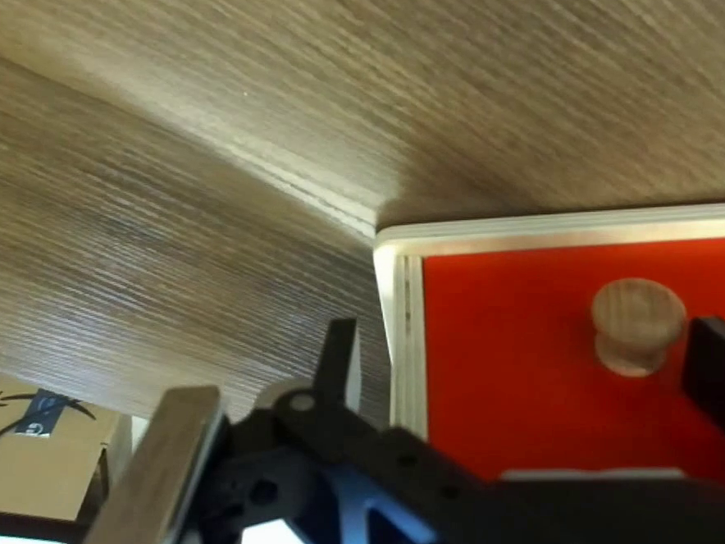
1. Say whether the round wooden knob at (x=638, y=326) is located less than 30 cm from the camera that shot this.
Yes.
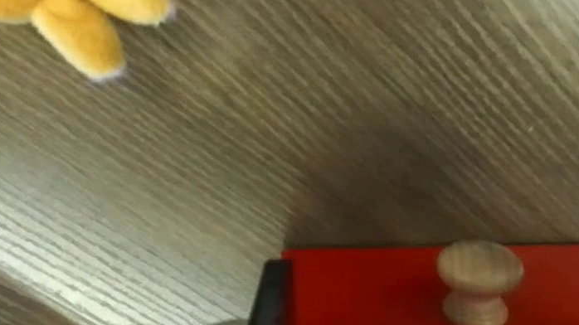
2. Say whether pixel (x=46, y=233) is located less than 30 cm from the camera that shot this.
Yes.
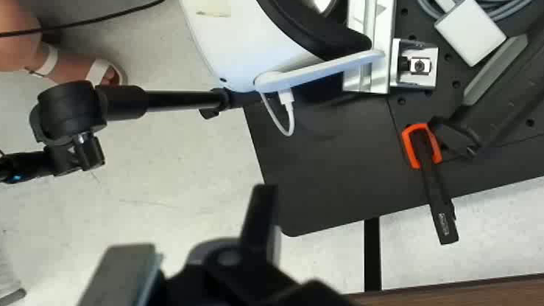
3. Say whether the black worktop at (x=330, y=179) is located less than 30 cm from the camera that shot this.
No.
